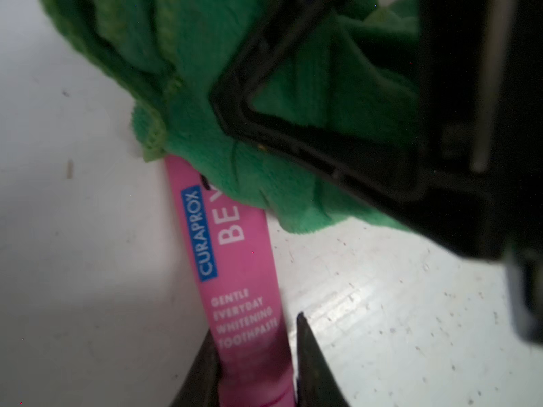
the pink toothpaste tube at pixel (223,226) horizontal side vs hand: Left
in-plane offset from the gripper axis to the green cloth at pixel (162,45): Left by 2.5 cm, up by 9.5 cm
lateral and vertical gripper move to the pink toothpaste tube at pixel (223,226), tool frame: Left by 1.2 cm, up by 4.1 cm
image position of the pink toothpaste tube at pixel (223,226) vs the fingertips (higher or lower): Higher
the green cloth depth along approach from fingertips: 1.1 cm
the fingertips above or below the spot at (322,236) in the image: Below
